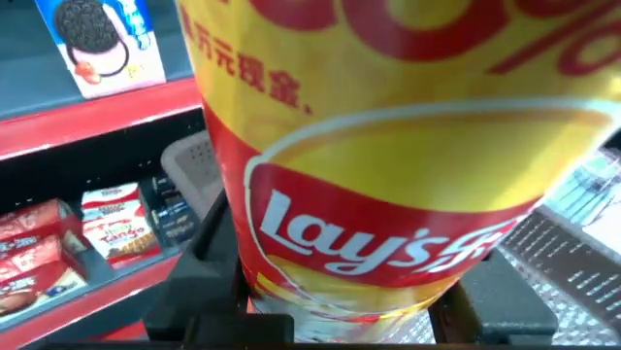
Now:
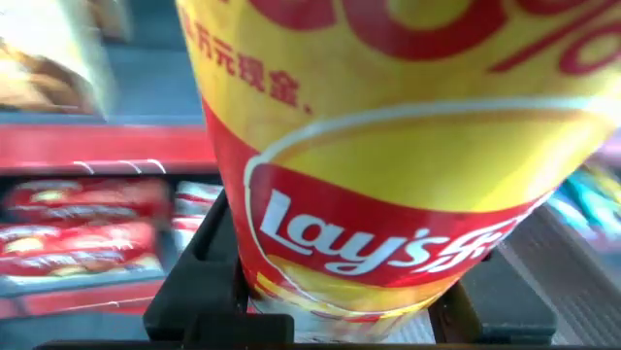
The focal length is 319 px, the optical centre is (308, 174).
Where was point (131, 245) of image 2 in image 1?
[44, 266]
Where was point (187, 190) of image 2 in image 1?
[86, 199]
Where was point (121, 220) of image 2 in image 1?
[25, 248]
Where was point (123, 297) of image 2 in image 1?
[54, 326]
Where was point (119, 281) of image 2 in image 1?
[44, 311]
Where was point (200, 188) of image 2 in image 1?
[99, 195]
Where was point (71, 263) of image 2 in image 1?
out of view
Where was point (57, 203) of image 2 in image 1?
out of view
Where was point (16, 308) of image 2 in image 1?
out of view
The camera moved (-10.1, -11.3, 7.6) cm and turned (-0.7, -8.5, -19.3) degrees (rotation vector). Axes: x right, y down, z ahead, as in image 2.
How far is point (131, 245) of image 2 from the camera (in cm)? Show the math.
In image 1: (44, 266)
Lens distortion: small
With the camera's turn undone = (44, 266) rotated by (0.7, 8.5, 19.3) degrees = (103, 177)
Shift in y = 177 - 245 = -68 px
Pixels from centre = 177 - 174 = 3 px
Depth = (focal length * move down - pixels from centre * move ahead) / shift = (319 * (-11.3) - 3 * 7.6) / (-68) = (-3604.7 - 22.8) / (-68) = -3627.5 / (-68) = 53.3 cm
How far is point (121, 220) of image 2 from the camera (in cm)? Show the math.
In image 1: (25, 248)
Lens distortion: small
With the camera's turn undone = (25, 248) rotated by (0.7, 8.5, 19.3) degrees = (93, 157)
Shift in y = 157 - 220 = -63 px
Pixels from centre = 157 - 174 = -17 px
Depth = (focal length * move down - pixels from centre * move ahead) / shift = (319 * (-11.3) - (-17) * 7.6) / (-63) = (-3604.7 - (-129.2)) / (-63) = -3475.5 / (-63) = 55.2 cm
